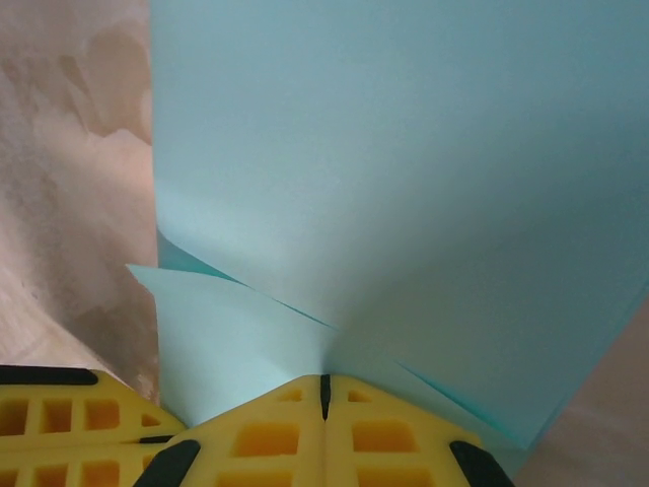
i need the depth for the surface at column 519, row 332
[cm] approximately 6.6 cm
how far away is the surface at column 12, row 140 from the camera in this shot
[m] approximately 0.143 m
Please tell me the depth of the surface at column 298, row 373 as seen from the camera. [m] approximately 0.098 m
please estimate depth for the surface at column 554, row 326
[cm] approximately 6.2 cm
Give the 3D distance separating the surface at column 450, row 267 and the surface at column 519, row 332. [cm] approximately 1.5 cm
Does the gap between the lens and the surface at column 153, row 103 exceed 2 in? yes
